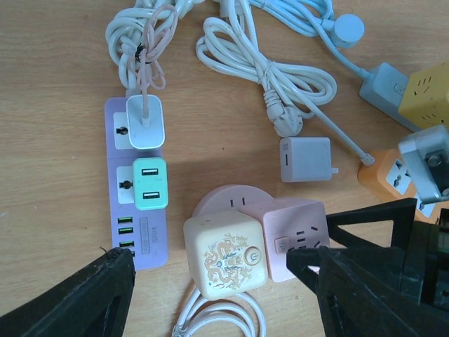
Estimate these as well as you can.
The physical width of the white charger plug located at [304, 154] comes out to 6 centimetres.
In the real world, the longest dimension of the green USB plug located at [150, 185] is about 4 centimetres.
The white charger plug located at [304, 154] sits 30 centimetres from the camera.
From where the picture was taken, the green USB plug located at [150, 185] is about 21 centimetres away.
